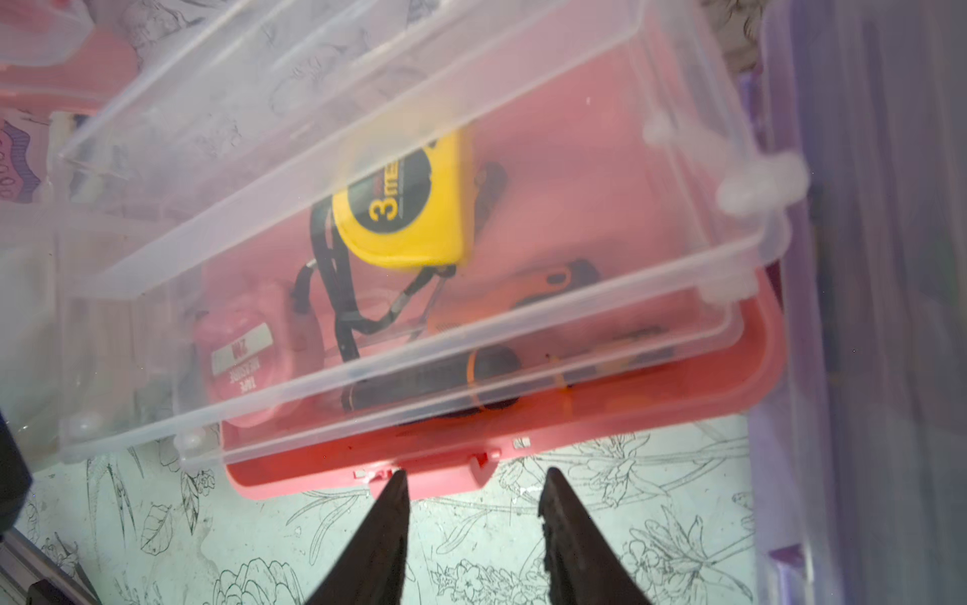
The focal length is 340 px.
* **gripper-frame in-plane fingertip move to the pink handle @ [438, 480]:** 1.6 centimeters to the left; 3.5 centimeters down
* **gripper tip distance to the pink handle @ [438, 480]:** 4.9 centimeters
